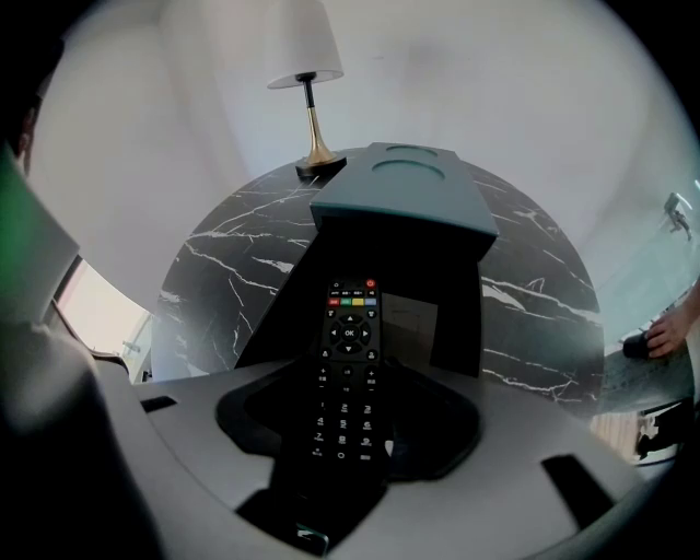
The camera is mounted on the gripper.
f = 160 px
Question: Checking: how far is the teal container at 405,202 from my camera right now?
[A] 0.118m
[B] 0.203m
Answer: A

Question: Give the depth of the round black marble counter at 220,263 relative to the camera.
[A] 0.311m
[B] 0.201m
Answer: B

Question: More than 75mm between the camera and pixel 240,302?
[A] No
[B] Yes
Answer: B

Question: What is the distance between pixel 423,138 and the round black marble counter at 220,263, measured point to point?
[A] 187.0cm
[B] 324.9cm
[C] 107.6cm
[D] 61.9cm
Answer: D

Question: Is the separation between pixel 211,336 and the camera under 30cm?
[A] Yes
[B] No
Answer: A

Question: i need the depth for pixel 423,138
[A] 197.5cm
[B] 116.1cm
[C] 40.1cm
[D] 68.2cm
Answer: C

